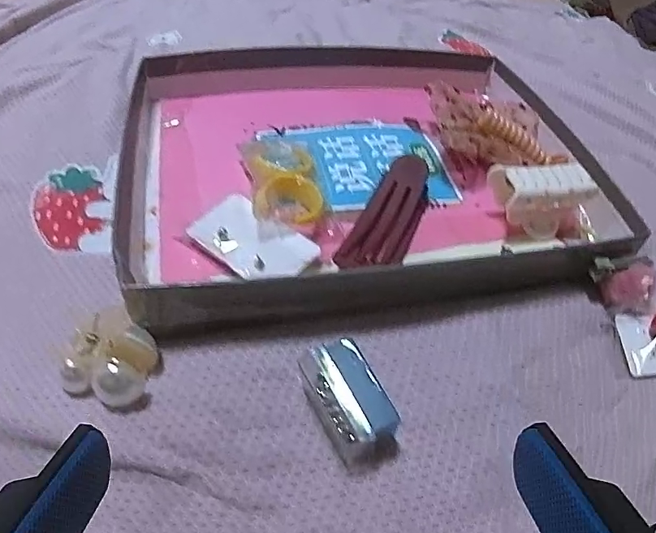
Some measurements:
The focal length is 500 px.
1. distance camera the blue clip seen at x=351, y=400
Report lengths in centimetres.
About 18.6 centimetres.
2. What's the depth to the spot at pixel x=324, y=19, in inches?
About 19.1 inches.
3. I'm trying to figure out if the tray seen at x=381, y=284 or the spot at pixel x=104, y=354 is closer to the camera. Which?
The spot at pixel x=104, y=354.
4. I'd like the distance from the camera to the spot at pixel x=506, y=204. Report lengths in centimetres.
About 29.8 centimetres.
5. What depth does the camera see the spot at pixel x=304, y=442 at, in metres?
About 0.199 metres.
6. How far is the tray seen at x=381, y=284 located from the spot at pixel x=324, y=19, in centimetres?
About 37.4 centimetres.
